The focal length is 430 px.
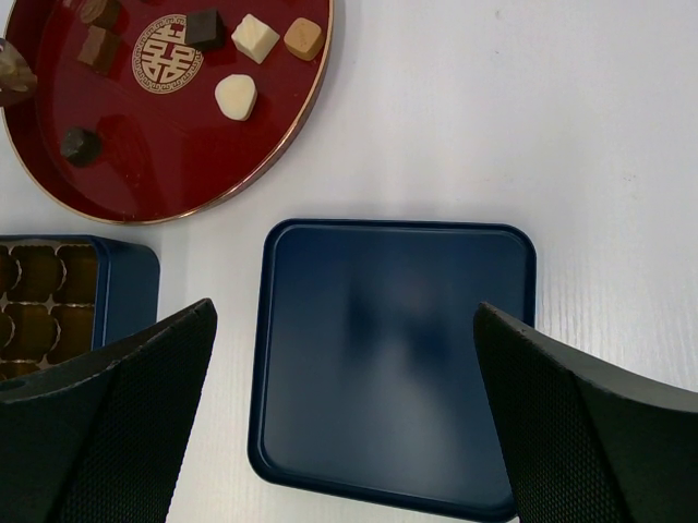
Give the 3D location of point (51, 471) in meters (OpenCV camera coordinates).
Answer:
(-0.049, 0.035, 0.069)

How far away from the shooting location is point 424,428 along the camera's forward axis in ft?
0.925

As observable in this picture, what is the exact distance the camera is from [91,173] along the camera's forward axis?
1.187 feet

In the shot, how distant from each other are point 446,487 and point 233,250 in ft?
0.734

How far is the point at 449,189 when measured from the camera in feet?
0.971

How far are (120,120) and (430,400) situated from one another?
33.7 cm

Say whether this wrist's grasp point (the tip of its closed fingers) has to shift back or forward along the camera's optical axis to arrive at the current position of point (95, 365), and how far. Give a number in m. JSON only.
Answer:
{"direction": "back", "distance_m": 0.061}

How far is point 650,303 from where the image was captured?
0.261 metres

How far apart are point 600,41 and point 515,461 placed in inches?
11.45

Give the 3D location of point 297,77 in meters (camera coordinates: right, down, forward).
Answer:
(-0.041, -0.140, 0.325)

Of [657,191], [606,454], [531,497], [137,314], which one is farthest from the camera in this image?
[137,314]

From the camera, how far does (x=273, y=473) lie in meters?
0.299

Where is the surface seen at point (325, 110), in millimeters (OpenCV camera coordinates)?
(-19, -114, 323)

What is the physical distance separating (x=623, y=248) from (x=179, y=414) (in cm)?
27.0

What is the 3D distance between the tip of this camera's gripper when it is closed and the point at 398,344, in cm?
15.2

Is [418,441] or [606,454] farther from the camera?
[418,441]

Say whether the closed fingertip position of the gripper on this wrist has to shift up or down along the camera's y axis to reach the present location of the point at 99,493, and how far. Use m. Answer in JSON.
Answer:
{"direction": "down", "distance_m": 0.027}

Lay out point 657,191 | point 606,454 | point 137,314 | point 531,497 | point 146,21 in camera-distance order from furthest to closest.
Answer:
point 146,21 > point 137,314 > point 657,191 > point 531,497 > point 606,454

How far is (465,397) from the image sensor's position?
27.9 centimetres

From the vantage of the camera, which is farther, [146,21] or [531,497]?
[146,21]

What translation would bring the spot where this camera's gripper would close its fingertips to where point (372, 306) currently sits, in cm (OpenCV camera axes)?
(1.8, 1.4, 14.9)

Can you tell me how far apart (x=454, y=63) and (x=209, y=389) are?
0.299 m

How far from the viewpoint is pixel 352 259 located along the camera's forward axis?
0.304m

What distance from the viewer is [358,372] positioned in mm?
296

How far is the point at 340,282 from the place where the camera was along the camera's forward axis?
30.5 centimetres

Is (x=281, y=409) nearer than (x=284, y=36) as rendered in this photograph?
Yes

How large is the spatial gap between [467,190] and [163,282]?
0.243 meters
